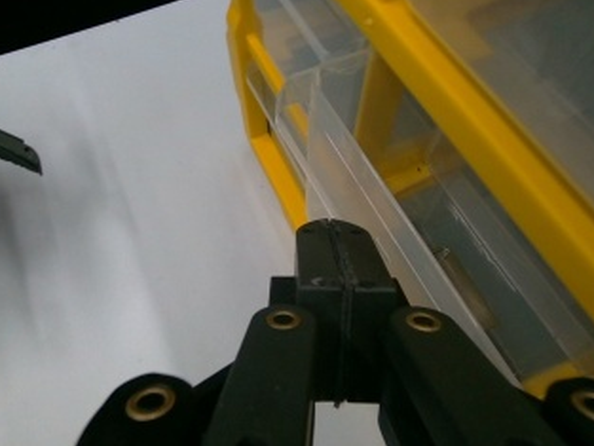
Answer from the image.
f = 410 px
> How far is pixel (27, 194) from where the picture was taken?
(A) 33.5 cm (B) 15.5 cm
(A) 33.5 cm
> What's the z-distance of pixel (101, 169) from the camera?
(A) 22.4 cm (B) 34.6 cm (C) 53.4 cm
(B) 34.6 cm
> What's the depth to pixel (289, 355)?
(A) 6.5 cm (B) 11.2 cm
(A) 6.5 cm
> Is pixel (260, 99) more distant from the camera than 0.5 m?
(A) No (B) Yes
(A) No
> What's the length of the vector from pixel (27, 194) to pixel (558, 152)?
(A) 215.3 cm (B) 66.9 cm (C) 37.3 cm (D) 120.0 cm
(C) 37.3 cm
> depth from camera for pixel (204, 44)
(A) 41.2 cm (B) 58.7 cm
(A) 41.2 cm
